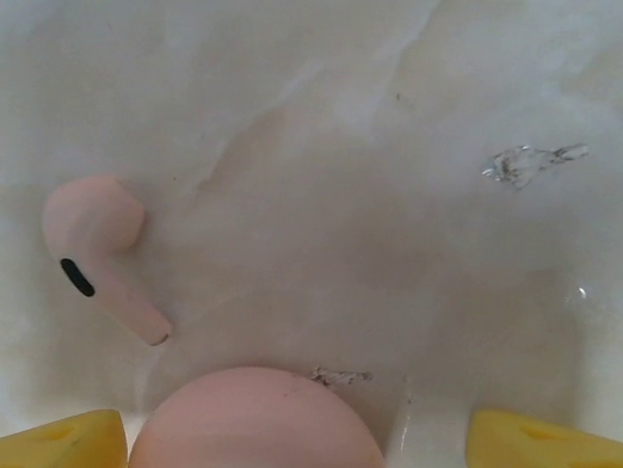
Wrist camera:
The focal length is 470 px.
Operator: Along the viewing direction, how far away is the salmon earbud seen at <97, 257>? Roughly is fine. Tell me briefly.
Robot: Somewhere near 8 cm.
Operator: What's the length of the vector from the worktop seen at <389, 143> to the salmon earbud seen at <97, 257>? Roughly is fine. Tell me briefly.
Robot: Straight line: 5 cm.
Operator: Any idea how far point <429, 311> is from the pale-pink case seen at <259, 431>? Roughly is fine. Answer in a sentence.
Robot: It comes to 4 cm.
